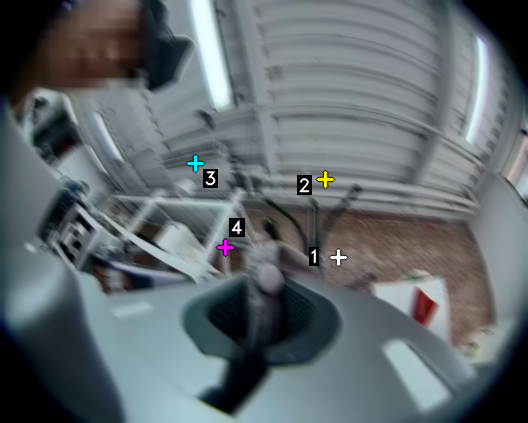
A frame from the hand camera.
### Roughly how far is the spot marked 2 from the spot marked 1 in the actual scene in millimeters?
roughly 764 mm

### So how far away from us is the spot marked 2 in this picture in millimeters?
roughly 1164 mm

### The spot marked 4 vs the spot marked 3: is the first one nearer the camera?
yep

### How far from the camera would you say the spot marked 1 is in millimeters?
roughly 1033 mm

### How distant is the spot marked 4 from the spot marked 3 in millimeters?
roughly 1434 mm

